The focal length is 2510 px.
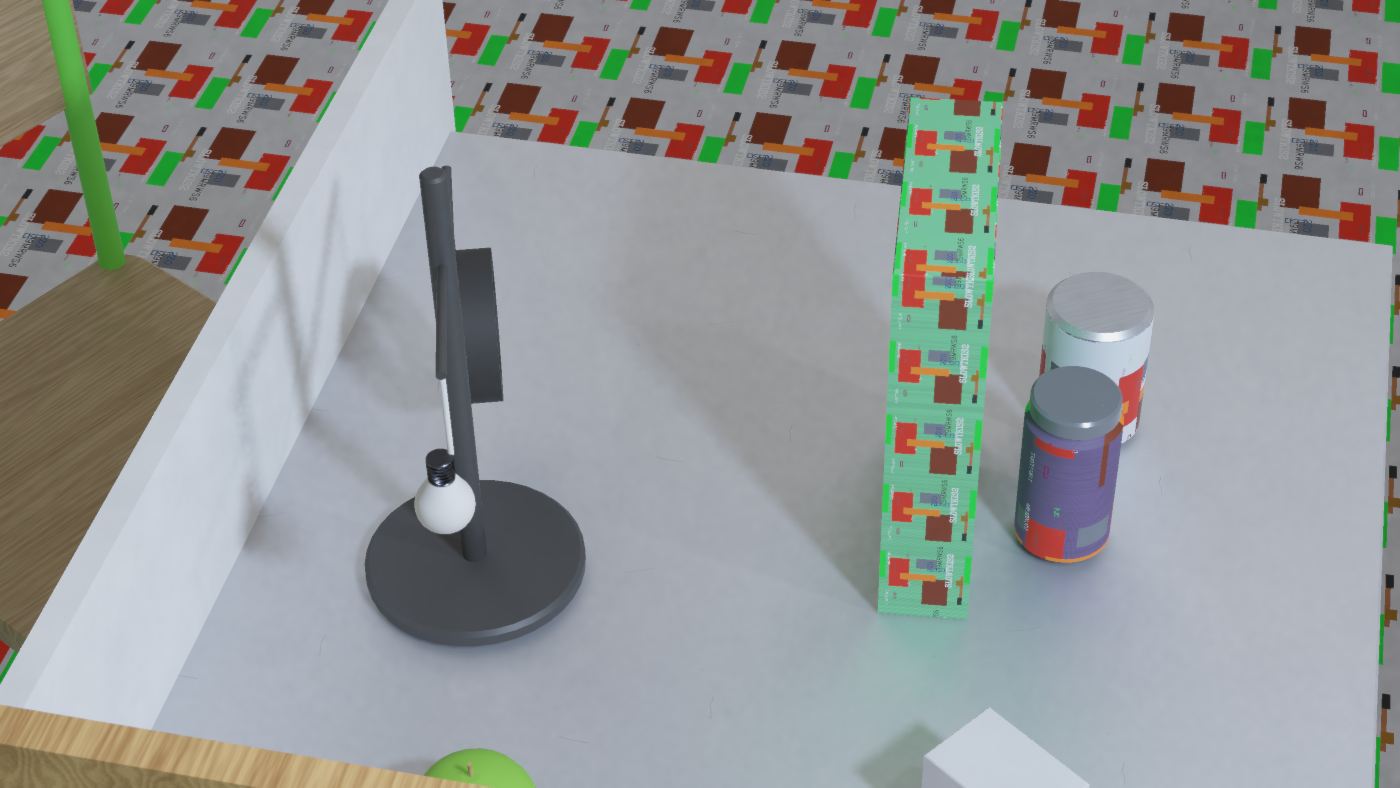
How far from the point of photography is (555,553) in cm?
169.6

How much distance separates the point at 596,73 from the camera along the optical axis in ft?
12.28

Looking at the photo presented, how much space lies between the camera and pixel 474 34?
150.54 inches

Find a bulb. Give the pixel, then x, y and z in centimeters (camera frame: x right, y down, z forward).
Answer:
(443,496), at (-15.2, 6.1, 148.5)

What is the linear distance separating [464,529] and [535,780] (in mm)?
191

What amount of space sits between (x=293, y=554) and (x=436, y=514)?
265 millimetres

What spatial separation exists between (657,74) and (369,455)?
2021mm

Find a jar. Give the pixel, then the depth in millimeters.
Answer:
[1069,464], 1632 millimeters

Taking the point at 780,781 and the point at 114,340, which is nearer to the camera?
the point at 780,781

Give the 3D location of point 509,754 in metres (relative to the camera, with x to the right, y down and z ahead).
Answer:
(-0.120, 0.228, 1.585)

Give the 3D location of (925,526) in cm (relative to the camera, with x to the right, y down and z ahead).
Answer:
(14.4, 8.5, 161.0)

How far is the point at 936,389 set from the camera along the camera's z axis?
60.24 inches

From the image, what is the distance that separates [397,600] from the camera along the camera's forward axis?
166.7 cm

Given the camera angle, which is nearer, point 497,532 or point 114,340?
point 497,532

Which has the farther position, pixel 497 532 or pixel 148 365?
pixel 148 365

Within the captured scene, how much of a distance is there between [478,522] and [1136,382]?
46.7 cm

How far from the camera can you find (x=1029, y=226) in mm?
1973

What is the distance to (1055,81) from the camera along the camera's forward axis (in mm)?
3706

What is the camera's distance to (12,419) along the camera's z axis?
2513 millimetres
